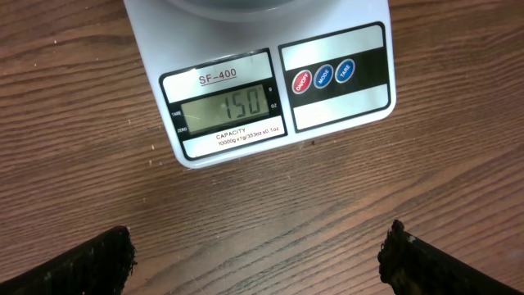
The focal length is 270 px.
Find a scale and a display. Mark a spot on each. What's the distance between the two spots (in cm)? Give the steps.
Scale: pixel (270, 70), depth ≈ 16.2 cm
Display: pixel (217, 111), depth ≈ 16.5 cm
Difference in the image plane ≈ 4.1 cm
Depth difference = 16.5 − 16.2 = 0.3 cm
Total distance = √(difference in the image plane² + depth difference²) = √(4.1² + 0.3²) = 4.1 cm
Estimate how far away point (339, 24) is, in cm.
16.0
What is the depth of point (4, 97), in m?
0.168
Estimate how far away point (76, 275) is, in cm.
6.9
